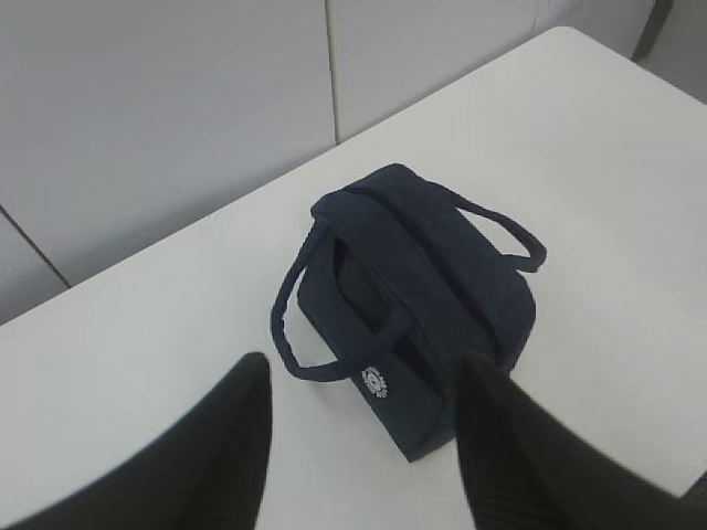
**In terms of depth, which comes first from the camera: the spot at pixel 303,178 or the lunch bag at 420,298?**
the lunch bag at 420,298

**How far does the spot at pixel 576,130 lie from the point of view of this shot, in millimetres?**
748 millimetres

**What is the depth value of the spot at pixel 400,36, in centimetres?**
72.2 centimetres

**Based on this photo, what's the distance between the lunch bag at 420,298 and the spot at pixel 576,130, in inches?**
18.6 inches

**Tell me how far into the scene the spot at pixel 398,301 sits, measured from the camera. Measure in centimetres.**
40.5 centimetres

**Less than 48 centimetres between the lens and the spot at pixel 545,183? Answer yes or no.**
no

